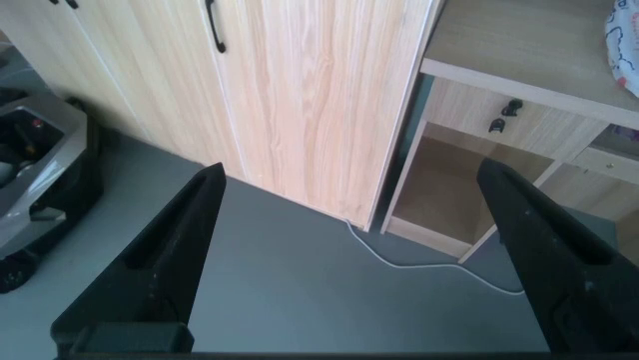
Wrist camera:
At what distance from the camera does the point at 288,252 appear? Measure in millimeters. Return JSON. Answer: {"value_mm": 1091}
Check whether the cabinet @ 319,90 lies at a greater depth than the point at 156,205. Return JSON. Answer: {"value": false}
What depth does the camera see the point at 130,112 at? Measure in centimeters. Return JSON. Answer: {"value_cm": 110.6}
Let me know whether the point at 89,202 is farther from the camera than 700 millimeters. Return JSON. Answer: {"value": true}
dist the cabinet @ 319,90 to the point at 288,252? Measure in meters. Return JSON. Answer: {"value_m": 0.587}
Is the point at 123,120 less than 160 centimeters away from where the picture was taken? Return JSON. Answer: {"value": true}
